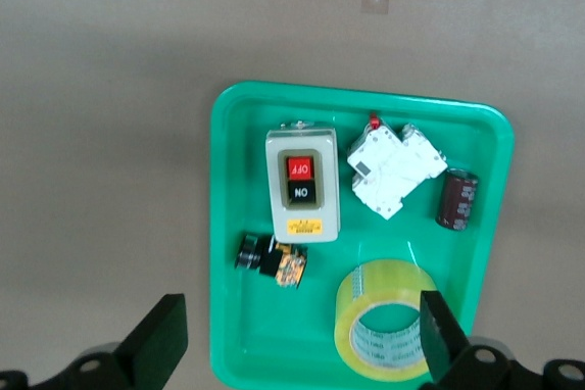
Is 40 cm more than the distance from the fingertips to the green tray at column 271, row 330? Yes.
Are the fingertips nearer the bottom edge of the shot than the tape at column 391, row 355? No.
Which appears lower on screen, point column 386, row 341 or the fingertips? Point column 386, row 341 is lower in the image.
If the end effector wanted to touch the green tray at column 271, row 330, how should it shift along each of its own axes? The gripper should go 2.2 in to the left, 6.3 in down and 10.2 in forward.
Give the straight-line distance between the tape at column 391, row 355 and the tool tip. Estimated at 11.4 in.
